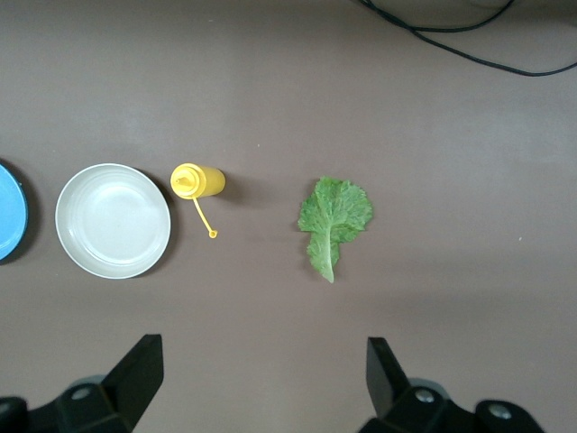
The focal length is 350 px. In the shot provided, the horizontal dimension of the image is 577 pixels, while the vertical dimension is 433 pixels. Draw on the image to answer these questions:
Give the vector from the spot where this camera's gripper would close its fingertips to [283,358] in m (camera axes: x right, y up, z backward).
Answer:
(-0.002, -0.197, -0.473)

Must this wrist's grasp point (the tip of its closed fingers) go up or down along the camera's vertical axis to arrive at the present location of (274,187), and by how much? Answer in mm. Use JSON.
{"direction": "up", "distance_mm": 113}

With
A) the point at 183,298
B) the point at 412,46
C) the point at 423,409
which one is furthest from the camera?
the point at 183,298

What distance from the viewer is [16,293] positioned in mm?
634

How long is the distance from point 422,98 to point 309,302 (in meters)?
0.40

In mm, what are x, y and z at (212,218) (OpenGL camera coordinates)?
(-137, -1, -611)

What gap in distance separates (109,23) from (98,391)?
65.0cm

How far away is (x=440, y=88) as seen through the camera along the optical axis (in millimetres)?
577

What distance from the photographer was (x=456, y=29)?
563mm

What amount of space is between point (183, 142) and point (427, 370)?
595 millimetres

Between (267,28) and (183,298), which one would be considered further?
(183,298)

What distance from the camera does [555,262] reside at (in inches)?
23.78

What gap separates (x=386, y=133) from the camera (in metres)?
0.59

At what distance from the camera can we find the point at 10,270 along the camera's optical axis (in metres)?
0.63

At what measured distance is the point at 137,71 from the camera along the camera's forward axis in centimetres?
58.5

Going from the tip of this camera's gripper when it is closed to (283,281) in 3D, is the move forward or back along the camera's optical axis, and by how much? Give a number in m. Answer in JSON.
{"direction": "forward", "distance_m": 0.457}

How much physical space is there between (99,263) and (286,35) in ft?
1.66

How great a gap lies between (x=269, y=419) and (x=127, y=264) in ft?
1.27

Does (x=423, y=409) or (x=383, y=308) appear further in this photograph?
(x=383, y=308)

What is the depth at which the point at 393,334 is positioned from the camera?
24.64 inches

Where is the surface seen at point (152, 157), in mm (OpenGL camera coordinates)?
(-238, 105, -601)

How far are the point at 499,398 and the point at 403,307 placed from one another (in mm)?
251

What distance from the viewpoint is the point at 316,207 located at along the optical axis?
59.5cm

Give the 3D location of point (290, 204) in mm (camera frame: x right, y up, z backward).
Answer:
(0, 24, -605)

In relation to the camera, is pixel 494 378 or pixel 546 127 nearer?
pixel 546 127

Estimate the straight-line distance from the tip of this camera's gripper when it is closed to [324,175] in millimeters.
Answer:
459

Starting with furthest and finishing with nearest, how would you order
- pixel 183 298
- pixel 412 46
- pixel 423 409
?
pixel 183 298
pixel 412 46
pixel 423 409
